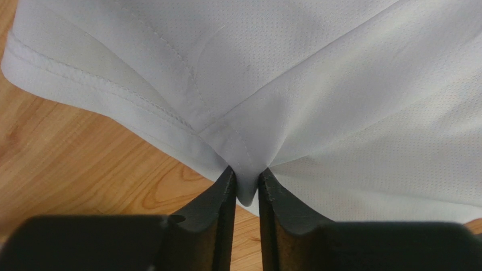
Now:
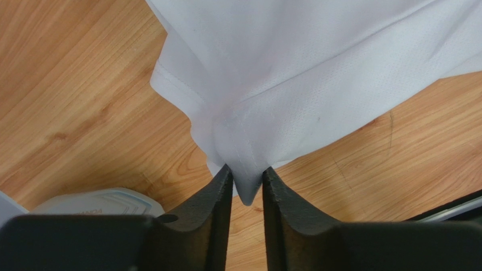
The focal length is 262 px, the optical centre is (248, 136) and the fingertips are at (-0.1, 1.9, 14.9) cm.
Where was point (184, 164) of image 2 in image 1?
[150, 196]
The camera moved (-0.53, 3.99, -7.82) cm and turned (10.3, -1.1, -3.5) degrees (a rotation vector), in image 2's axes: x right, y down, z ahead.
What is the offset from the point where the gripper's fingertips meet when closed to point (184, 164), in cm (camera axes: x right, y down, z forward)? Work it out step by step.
In image 1: (150, 196)
Lens distortion: small
With the camera's turn undone = (150, 196) rotated by (-10.3, 1.1, 3.5) degrees = (145, 241)
Disparity in y = 241 - 164 = 77 px
Pixels from centre = 241 - 136 = 105 px
Depth = (focal length * move down - pixels from centre * move ahead) / disparity = (262 * 3.99 - 105 * (-7.82)) / 77 = (1045.38 - (-821.1)) / 77 = 1866.48 / 77 = 24.2 cm
Right of the camera = (x - centre x) * depth / focal length = (184 - 248) * 24.2 / 262 = -5.9 cm
Down from the camera = (y - centre y) * depth / focal length = (164 - 136) * 24.2 / 262 = 2.6 cm
Offset = (right, down, depth) - fingertips = (-5.9, 2.6, 24.2) - (-0.1, 1.9, 14.9) = (-5.8, 0.7, 9.3) cm
Between the fingers? no
